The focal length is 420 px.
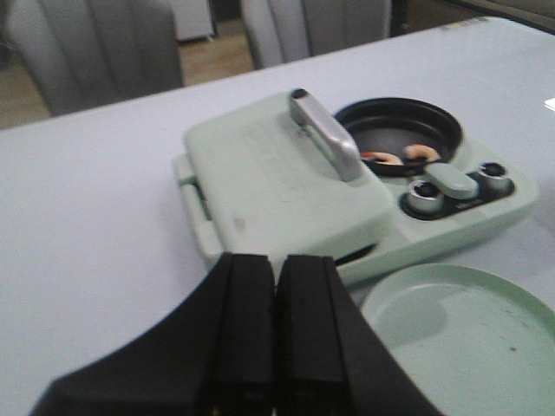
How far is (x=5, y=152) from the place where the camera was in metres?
0.737

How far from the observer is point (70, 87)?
1442mm

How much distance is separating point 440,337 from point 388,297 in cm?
5.8

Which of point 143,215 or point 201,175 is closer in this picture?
point 201,175

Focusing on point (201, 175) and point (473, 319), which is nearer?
point (473, 319)

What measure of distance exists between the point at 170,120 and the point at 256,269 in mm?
717

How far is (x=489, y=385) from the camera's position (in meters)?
0.356

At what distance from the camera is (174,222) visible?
560 millimetres

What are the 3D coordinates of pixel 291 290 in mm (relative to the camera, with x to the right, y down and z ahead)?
(3, 23, 96)

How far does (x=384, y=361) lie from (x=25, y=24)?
1510 millimetres

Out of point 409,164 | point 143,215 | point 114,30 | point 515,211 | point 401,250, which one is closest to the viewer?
point 401,250

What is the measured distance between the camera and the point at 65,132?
0.779 metres

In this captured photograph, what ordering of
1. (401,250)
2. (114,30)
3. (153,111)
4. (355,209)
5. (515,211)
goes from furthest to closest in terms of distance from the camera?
(114,30) > (153,111) > (515,211) > (401,250) > (355,209)

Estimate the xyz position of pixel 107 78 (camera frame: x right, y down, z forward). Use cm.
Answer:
(-60.3, -39.1, 151.6)

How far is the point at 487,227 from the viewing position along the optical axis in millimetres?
446

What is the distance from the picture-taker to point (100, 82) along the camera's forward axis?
150.8cm

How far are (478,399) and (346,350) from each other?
342 mm

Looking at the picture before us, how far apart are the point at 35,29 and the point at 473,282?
4.571 feet

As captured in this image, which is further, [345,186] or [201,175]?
[201,175]

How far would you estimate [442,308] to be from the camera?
0.419 metres

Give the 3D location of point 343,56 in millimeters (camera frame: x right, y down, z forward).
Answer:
(147, -296, 957)

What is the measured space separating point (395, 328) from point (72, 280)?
0.362 m

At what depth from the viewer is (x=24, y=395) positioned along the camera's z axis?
1.281ft
